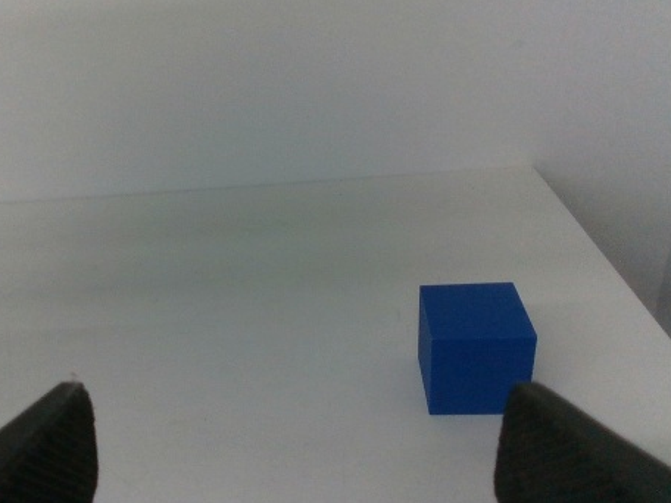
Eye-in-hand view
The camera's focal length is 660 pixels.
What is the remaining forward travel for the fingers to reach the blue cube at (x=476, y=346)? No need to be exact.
About 19 centimeters along the axis.
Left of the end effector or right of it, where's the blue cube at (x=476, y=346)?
Right, I think.
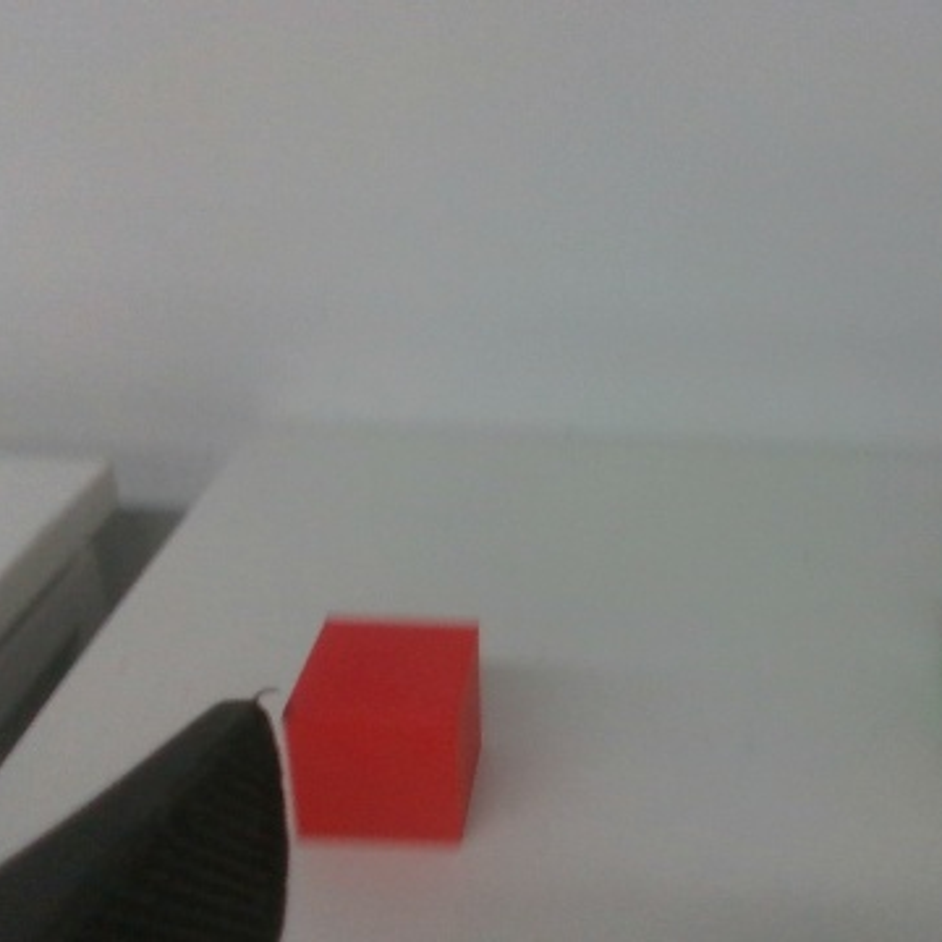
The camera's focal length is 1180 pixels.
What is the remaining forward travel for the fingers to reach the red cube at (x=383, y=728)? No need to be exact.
About 19 centimeters along the axis.
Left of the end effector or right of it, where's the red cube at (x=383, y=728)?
Left, I think.
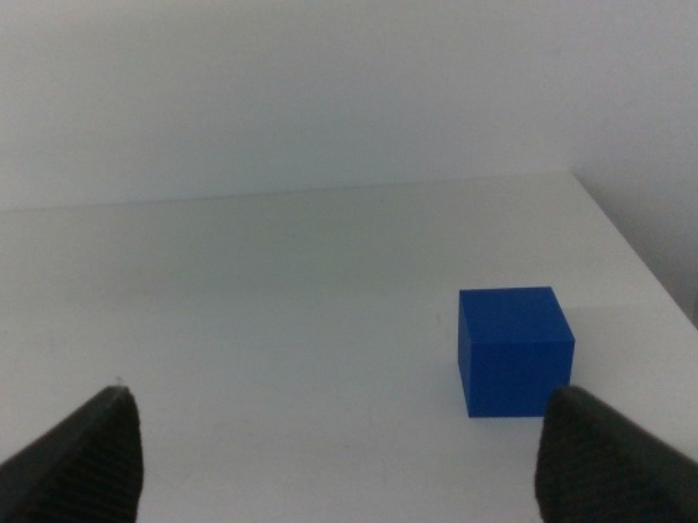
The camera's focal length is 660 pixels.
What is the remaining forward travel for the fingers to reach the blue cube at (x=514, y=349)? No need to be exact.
About 19 centimeters along the axis.
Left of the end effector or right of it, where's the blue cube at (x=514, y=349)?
Right, I think.
